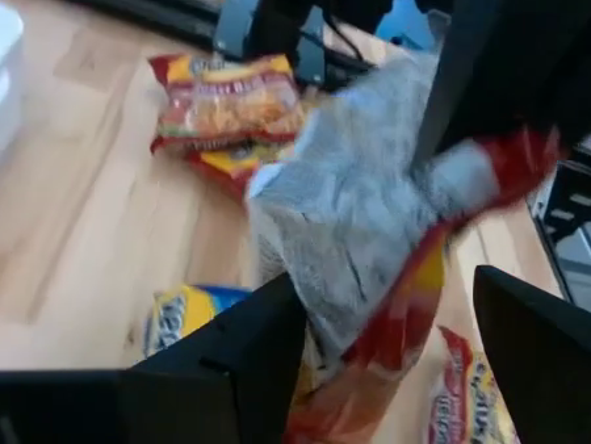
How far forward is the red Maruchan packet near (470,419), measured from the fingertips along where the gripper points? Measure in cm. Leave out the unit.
12.2
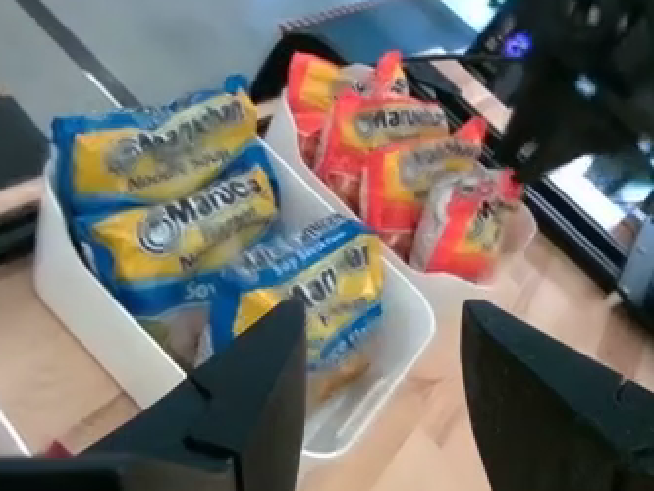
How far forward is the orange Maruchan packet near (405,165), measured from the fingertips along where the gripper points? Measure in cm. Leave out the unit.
32.4
